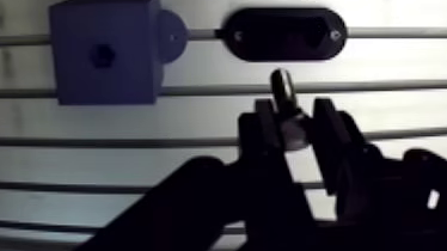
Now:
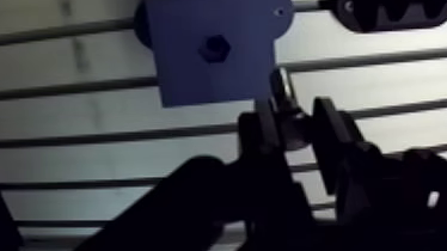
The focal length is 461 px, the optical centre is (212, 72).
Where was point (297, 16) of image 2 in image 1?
[190, 43]
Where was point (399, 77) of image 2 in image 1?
hidden
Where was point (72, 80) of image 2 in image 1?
[0, 86]
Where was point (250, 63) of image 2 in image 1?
[131, 71]
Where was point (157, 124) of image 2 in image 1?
[67, 133]
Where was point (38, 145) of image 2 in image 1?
out of view
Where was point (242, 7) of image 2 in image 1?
[125, 21]
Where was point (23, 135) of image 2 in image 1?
out of view
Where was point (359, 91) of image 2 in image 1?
hidden
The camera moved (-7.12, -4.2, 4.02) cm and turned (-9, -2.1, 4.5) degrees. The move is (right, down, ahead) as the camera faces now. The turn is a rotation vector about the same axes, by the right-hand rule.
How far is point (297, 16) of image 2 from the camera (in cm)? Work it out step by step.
Same point in image 1: (190, 43)
Lens distortion: small
With the camera's turn undone = (190, 43) rotated by (9, 2.1, -4.5) degrees = (201, -30)
Disparity in x = 201 - 297 = -96 px
Pixels from centre = 201 - 212 = -11 px
Depth = (focal length * move right - pixels from centre * move ahead) / disparity = (461 * (-7.12) - (-11) * 4.02) / (-96) = (-3282.32 - (-44.22)) / (-96) = -3238.1 / (-96) = 33.7 cm
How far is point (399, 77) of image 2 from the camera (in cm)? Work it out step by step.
Same point in image 1: hidden, so can't triangulate
Estimated depth ≈ 36.5 cm
